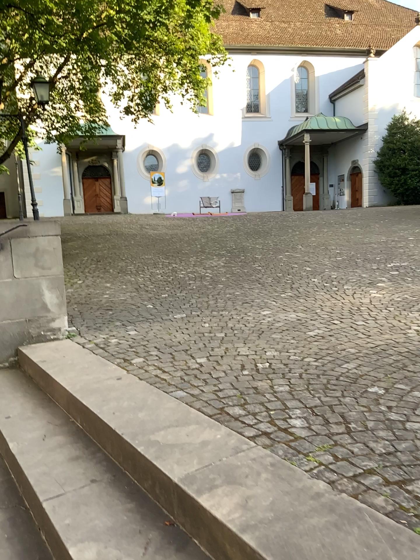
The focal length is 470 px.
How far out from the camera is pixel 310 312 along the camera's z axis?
4.05m

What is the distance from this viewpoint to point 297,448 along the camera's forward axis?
1.67 metres

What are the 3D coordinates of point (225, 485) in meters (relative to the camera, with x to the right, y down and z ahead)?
(0.05, 0.64, 1.41)

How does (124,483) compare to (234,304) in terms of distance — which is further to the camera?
(234,304)

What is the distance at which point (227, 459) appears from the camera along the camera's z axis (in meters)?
1.59

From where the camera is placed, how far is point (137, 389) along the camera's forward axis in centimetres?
231

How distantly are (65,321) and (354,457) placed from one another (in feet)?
8.62

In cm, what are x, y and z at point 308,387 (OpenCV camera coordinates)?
(49, 56, 230)

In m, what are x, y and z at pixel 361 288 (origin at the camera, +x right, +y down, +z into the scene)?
(1.62, 0.16, 4.97)

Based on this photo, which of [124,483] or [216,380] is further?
[216,380]

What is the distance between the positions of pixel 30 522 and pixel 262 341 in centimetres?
181

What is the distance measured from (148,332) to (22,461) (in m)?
1.55

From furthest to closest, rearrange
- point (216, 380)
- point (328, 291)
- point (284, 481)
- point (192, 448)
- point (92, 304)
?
1. point (328, 291)
2. point (92, 304)
3. point (216, 380)
4. point (192, 448)
5. point (284, 481)

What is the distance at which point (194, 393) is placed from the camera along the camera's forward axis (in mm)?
2250

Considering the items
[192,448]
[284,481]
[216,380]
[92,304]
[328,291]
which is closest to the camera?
[284,481]

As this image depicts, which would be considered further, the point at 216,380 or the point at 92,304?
the point at 92,304

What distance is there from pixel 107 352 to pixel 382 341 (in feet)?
6.03

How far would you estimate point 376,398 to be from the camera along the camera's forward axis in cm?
213

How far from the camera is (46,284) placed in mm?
3527

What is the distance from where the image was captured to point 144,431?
184 centimetres

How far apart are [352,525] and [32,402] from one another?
6.47ft

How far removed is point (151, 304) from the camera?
436cm

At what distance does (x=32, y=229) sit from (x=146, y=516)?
264 centimetres
